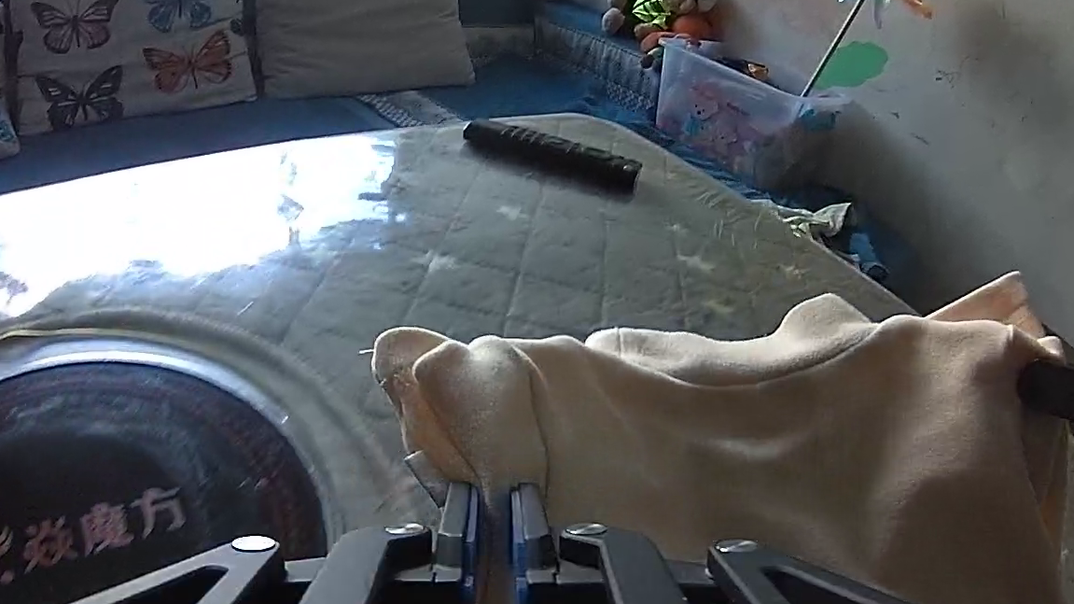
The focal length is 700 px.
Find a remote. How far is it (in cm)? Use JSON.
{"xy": [548, 152], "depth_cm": 60.8}
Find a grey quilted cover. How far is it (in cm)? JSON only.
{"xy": [320, 245], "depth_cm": 44.2}
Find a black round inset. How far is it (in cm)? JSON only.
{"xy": [56, 484], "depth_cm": 25.6}
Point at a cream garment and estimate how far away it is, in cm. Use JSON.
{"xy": [885, 451], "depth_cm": 19.1}
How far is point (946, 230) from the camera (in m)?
1.39
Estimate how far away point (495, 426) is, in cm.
17.3
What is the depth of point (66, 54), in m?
1.30
